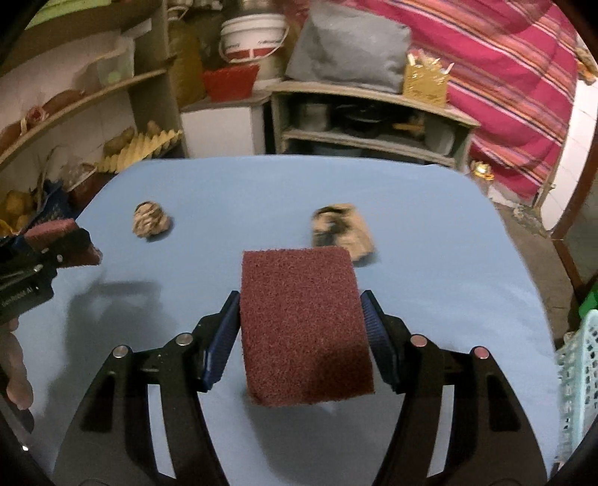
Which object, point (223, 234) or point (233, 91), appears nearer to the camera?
point (223, 234)

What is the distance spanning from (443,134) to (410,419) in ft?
3.103

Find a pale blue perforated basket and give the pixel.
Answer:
[578, 381]

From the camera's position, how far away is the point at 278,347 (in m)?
0.093

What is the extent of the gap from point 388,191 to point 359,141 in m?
0.607

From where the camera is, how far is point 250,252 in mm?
129

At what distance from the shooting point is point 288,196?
284mm

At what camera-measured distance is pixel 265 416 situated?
0.392 ft

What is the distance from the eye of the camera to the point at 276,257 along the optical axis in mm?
126

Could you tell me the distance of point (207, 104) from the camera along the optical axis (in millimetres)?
717

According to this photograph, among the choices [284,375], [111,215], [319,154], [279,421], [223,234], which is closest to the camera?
[284,375]

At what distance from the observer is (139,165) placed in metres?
0.398

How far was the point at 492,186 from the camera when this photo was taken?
3.478 ft

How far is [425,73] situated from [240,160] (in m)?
0.706

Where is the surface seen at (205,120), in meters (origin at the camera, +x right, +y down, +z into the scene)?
(-0.344, -0.434, 0.723)

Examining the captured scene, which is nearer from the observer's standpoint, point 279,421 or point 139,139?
point 279,421

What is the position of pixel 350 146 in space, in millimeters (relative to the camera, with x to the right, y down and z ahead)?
(231, -407, 949)

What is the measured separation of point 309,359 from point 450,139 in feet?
3.025
